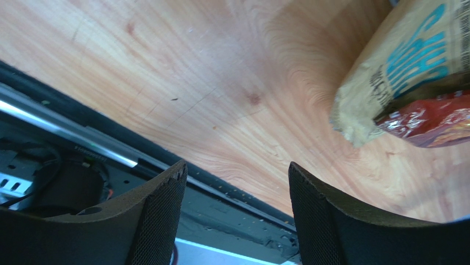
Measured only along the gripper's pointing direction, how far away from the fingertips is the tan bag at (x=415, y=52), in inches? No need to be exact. 4 in
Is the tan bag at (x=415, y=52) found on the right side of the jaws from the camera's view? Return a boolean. True
